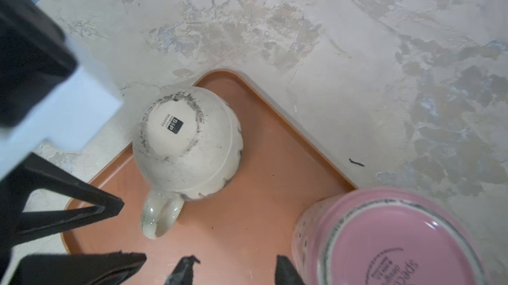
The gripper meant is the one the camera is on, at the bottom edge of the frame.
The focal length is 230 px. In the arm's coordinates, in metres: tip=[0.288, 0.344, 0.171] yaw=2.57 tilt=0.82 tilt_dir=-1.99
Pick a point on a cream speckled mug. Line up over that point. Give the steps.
Cream speckled mug: pixel (188, 141)
Where the gripper would land: (256, 246)
Gap right in the picture ≈ -0.044 m
Gap up in the picture ≈ 0.076 m
Picture right, in the arm's axes = (cos(yaw), sin(yaw)) = (cos(2.57), sin(2.57)) = (-0.841, 0.541)
Picture up, in the arm's axes = (-sin(yaw), cos(yaw)) = (-0.541, -0.841)
Move = gap right × picture right + gap up × picture up = -0.044 × (-0.841, 0.541) + 0.076 × (-0.541, -0.841) = (-0.004, -0.088) m
Goal = tip + move = (0.288, 0.344) + (-0.004, -0.088) = (0.284, 0.256) m
Distance to move = √((-0.004)² + (-0.088)²) = 0.088 m
Already lined up (within 0.02 m)? 0.088 ≥ 0.02, so no
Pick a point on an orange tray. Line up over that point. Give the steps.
Orange tray: pixel (234, 228)
Where the gripper would land: (256, 246)
Gap right in the picture ≈ -0.022 m
Gap up in the picture ≈ 0.017 m
Picture right, in the arm's axes = (cos(yaw), sin(yaw)) = (cos(2.57), sin(2.57)) = (-0.841, 0.541)
Picture up, in the arm's axes = (-sin(yaw), cos(yaw)) = (-0.541, -0.841)
Move = gap right × picture right + gap up × picture up = -0.022 × (-0.841, 0.541) + 0.017 × (-0.541, -0.841) = (0.009, -0.026) m
Goal = tip + move = (0.288, 0.344) + (0.009, -0.026) = (0.297, 0.318) m
Distance to move = √(0.009² + (-0.026)²) = 0.028 m
Already lined up (within 0.02 m)? 0.028 ≥ 0.02, so no
